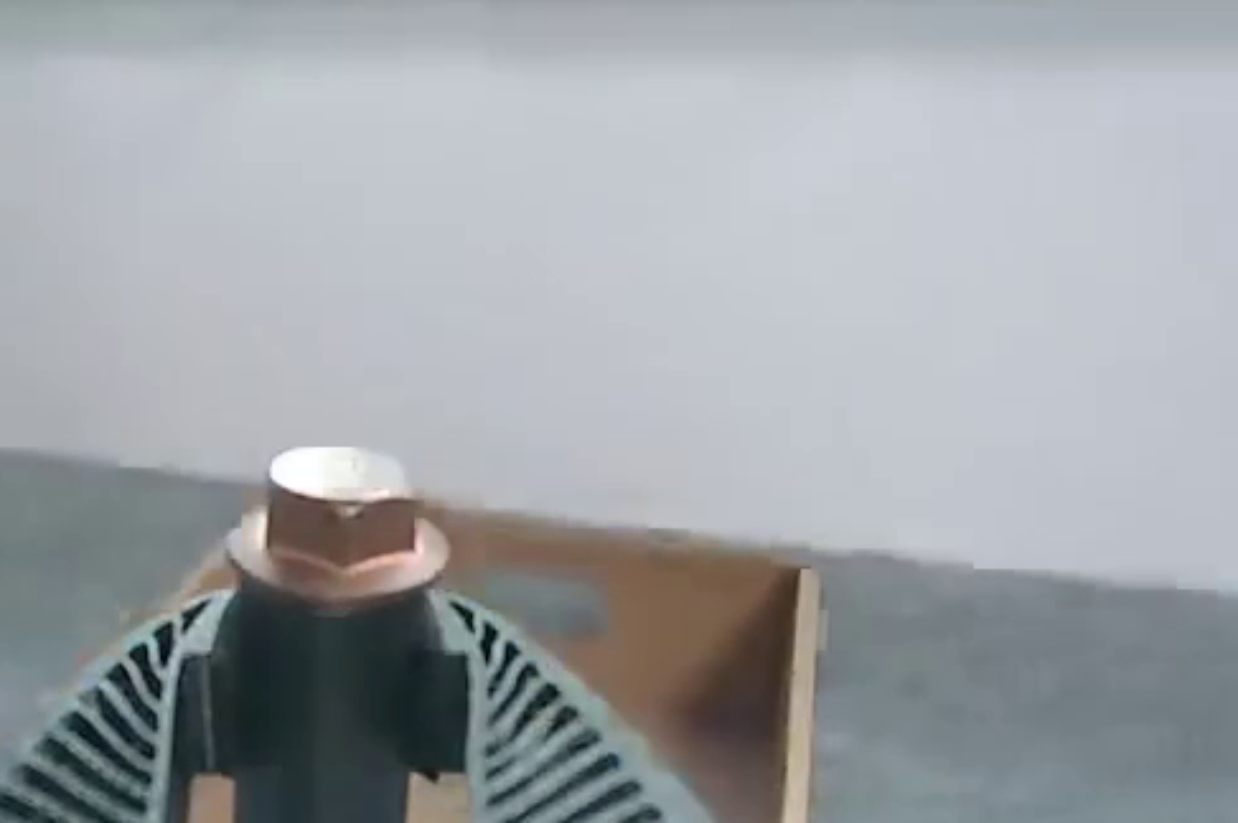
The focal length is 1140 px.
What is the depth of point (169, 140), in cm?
50.2
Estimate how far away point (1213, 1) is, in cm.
36.3
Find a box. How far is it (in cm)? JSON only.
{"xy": [690, 633], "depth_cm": 37.2}
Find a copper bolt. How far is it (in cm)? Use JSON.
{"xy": [339, 534], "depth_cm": 11.2}
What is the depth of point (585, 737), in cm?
10.0
